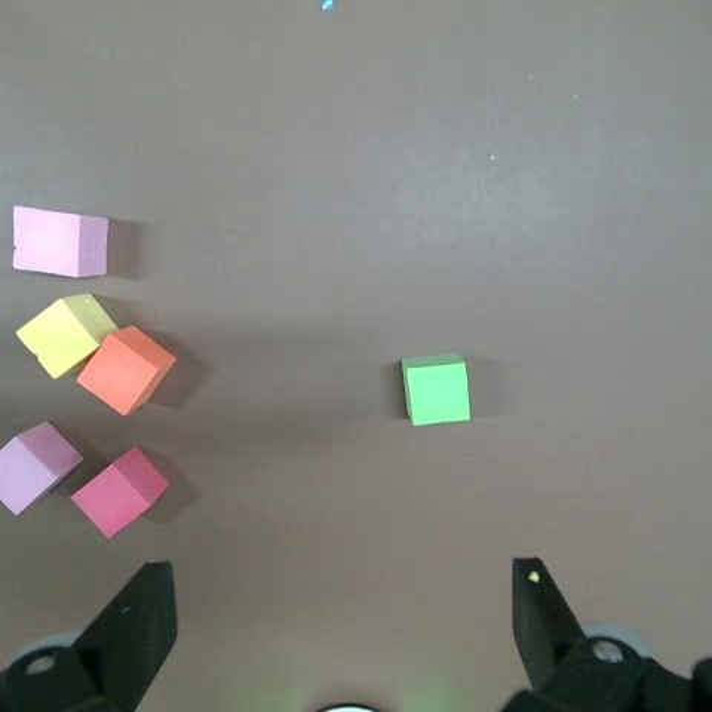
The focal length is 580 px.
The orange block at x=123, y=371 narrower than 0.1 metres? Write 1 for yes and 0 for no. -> 1
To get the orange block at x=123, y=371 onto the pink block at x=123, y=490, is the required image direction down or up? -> down
